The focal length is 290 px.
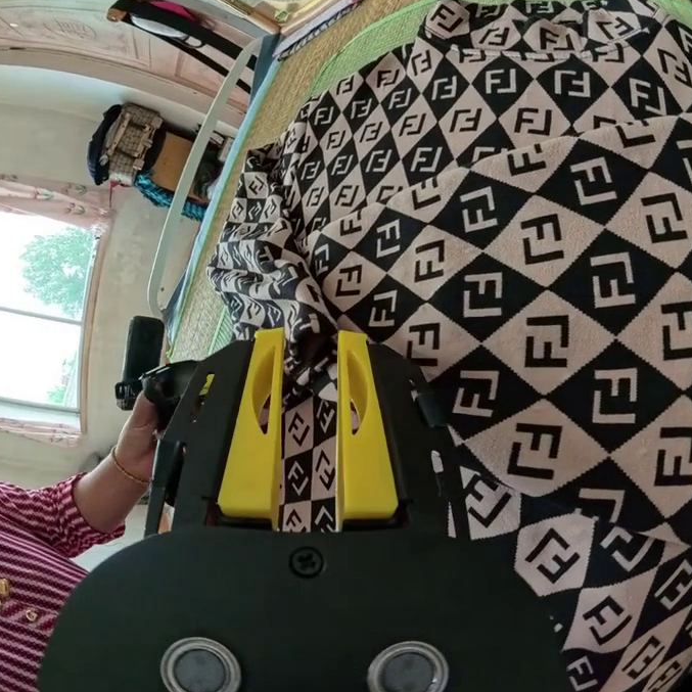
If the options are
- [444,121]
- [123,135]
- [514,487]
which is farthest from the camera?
[123,135]

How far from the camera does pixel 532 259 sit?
127 mm

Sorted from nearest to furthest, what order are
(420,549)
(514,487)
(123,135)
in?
1. (420,549)
2. (514,487)
3. (123,135)

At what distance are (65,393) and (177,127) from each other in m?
3.12

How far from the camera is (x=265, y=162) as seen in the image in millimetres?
349

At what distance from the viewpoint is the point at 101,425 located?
2567 mm

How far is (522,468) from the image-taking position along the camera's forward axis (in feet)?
0.39

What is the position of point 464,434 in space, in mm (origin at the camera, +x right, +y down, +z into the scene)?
(64, 46, 143)

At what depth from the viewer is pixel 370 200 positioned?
227 millimetres

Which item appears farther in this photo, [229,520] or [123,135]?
[123,135]

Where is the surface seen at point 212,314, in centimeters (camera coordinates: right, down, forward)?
(-22.8, -5.5, 45.6)

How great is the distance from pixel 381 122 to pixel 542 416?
269 mm

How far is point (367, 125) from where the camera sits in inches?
9.36

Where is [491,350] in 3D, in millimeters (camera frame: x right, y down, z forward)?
(75, 2, 139)

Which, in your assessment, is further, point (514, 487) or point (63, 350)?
point (63, 350)

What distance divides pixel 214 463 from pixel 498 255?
0.523ft

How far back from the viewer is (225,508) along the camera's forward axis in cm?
5.7

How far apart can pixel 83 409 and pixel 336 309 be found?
12.283 feet

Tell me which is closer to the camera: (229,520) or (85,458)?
(229,520)

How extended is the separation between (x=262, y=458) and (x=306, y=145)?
13.87 inches

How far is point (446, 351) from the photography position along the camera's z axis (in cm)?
15.6

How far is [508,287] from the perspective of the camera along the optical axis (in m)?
0.14

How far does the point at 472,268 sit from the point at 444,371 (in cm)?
5.9
